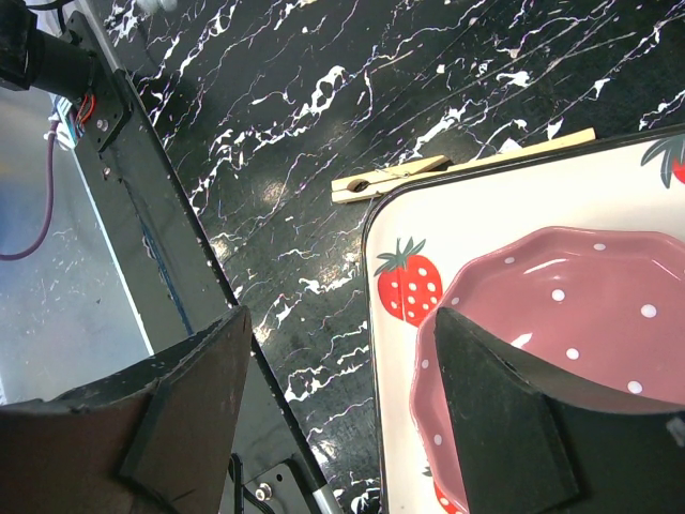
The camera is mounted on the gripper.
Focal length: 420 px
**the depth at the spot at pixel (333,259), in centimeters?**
33.7 cm

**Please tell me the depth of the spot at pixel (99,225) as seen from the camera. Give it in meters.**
0.503 m

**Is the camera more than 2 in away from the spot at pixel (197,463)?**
Yes

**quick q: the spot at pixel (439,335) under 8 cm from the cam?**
No

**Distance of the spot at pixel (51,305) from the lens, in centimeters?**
55.4 cm

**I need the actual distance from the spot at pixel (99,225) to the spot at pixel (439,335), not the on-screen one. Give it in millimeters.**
494 mm

